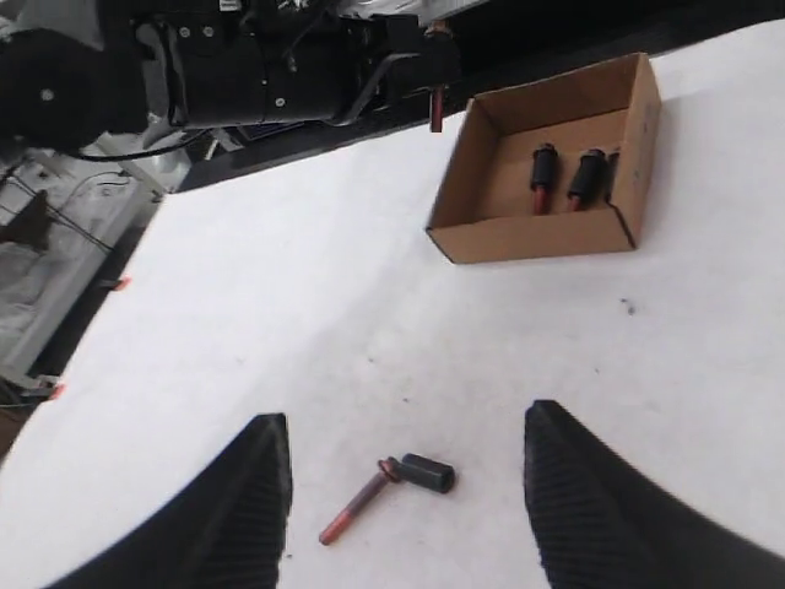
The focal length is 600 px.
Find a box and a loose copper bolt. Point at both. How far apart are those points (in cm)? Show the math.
Box: at (540, 237), depth ≈ 42.6 cm
Loose copper bolt: at (356, 503), depth ≈ 40.7 cm
Gap across the image ≈ 22.2 cm
Depth gap = 42.6 − 40.7 = 1.9 cm
Straight-line distance = √(gap across the image² + depth gap²) = √(22.2² + 1.9²) = 22.3 cm
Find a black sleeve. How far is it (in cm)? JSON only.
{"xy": [428, 470], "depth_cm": 38.2}
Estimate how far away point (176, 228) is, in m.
0.808
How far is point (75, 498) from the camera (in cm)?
59.5
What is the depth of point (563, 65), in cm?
55.3
